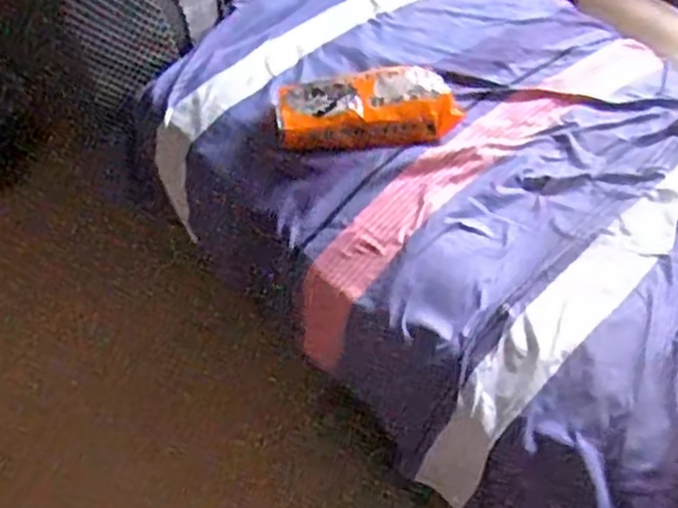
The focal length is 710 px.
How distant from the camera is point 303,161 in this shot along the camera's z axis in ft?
3.973

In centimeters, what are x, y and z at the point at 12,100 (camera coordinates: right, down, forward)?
(-57.3, -27.0, 123.7)

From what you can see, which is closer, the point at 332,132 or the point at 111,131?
the point at 332,132

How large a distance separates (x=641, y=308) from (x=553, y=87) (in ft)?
1.653

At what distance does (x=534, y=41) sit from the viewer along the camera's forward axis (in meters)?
1.440

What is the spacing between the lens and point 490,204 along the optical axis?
119.0 centimetres

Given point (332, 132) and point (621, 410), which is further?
point (332, 132)

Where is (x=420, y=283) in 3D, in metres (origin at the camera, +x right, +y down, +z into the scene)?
(0.126, 0.046, 1.091)

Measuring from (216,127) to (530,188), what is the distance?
1.882 ft

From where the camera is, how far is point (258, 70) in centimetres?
139.6

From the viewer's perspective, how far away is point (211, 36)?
1456mm

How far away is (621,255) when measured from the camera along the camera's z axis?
1126 mm

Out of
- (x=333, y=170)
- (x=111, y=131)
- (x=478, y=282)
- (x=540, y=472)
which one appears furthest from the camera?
(x=111, y=131)

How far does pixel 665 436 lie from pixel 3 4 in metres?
1.200

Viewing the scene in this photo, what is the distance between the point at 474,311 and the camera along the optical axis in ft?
3.491

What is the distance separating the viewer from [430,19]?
4.800 feet

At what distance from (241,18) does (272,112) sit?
332 millimetres

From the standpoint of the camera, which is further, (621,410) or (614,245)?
(614,245)

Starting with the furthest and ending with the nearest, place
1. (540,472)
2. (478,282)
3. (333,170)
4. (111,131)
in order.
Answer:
1. (111,131)
2. (333,170)
3. (478,282)
4. (540,472)

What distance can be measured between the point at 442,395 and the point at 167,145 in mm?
680

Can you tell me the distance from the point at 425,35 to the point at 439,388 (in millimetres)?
751

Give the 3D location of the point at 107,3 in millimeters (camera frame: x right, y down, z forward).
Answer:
(-413, -447, 1256)

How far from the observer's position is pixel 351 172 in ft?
3.991
